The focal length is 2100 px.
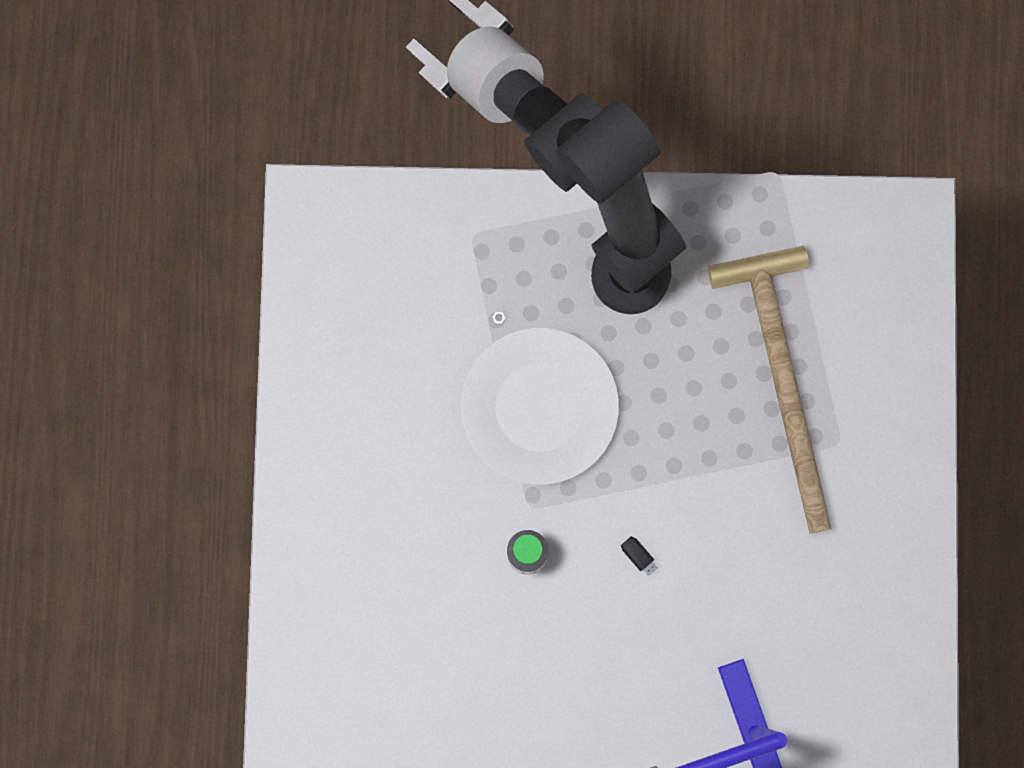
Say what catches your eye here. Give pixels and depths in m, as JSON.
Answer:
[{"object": "bottle", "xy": [527, 552], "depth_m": 2.214}, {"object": "hammer", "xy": [781, 365], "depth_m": 2.325}]

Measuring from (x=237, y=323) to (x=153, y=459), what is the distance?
0.239m

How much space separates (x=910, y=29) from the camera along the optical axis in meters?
3.207

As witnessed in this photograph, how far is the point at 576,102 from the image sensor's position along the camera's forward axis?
207.6cm

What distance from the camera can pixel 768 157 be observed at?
3182 millimetres

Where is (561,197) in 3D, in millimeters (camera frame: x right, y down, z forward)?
(56, -211, 2378)

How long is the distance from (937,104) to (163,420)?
4.147ft

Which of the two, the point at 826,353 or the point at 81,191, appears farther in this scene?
the point at 81,191

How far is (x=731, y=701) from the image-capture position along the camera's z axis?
2293 millimetres

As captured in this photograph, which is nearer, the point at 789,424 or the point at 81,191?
the point at 789,424

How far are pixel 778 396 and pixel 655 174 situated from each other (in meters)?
0.289

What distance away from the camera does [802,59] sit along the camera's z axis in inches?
126.04

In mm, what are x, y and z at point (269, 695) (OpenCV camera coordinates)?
(-267, 343, 2307)

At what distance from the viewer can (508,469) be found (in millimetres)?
2322

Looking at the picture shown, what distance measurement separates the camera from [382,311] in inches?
93.01

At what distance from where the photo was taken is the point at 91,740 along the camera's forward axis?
10.084 ft

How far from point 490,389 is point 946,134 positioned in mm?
1153
